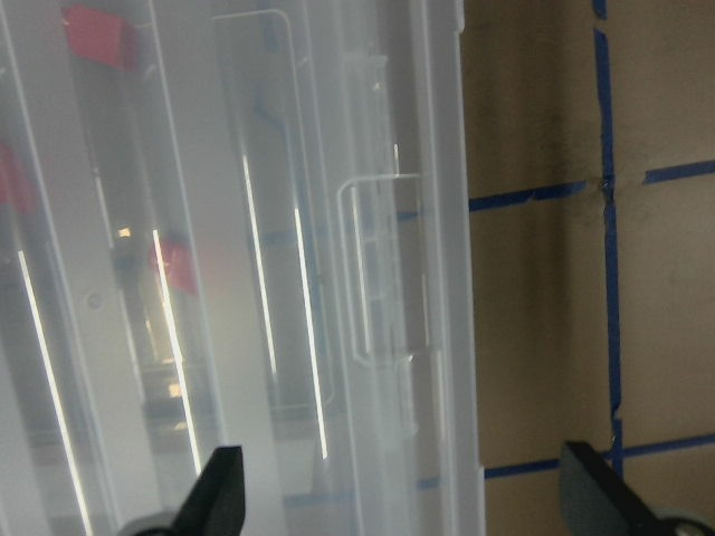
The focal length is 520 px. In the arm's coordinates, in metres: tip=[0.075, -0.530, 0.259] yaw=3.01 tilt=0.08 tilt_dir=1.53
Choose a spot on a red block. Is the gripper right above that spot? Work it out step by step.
Red block: at (18, 192)
Spot straight below the gripper: (373, 285)
Gap right in the picture ~ -0.182 m
Gap up in the picture ~ 0.083 m
Picture right, in the arm's axes = (cos(yaw), sin(yaw)) = (cos(3.01), sin(3.01)) = (-0.991, 0.131)
Picture up, in the arm's axes = (-sin(yaw), cos(yaw)) = (-0.131, -0.991)
Move = gap right * picture right + gap up * picture up = -0.182 * (-0.991, 0.131) + 0.083 * (-0.131, -0.991) = (0.169, -0.106) m
Goal = tip + move = (0.075, -0.530) + (0.169, -0.106) = (0.244, -0.636) m
Length of the move = sqrt(0.169**2 + (-0.106)**2) = 0.199 m
Lined up (within 0.02 m)? 0.199 >= 0.02, so no
